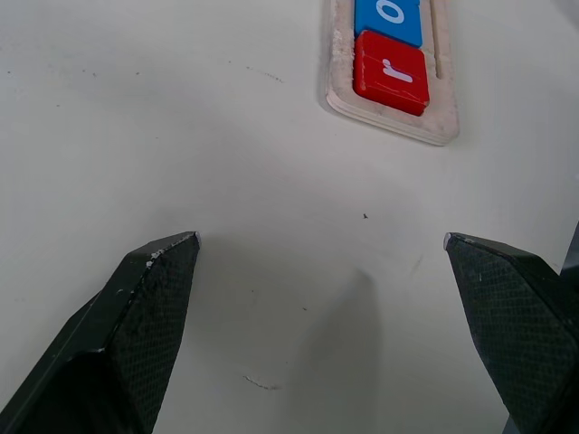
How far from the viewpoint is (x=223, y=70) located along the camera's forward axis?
0.12 metres

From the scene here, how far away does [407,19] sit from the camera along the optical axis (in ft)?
0.52

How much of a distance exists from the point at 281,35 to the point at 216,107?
0.04 metres

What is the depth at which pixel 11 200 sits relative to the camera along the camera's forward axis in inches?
3.58

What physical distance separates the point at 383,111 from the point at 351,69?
0.02m

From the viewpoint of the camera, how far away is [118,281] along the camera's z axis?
0.226 ft

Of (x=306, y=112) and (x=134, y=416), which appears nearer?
(x=134, y=416)

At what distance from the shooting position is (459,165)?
14.6 cm

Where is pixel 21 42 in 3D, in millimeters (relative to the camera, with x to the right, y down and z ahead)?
(-82, -54, 108)

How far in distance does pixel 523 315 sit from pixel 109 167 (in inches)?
4.26

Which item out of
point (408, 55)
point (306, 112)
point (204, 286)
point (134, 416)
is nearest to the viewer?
point (134, 416)

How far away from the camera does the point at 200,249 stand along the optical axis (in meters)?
0.10

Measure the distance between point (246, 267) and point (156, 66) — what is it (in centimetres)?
7.3

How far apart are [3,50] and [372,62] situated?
12.4 centimetres

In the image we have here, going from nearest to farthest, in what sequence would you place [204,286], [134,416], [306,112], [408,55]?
[134,416]
[204,286]
[306,112]
[408,55]

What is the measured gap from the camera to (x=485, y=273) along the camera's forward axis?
8.1cm

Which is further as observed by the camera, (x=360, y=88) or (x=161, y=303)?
(x=360, y=88)

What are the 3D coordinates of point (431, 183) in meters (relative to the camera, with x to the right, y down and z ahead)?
(0.054, -0.014, 0.138)

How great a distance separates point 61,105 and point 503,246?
0.13 m

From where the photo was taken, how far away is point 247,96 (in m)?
0.12

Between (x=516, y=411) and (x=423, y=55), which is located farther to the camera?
(x=423, y=55)

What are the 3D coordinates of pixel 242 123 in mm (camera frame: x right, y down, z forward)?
(-16, -32, 119)

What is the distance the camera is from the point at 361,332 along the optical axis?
0.11m
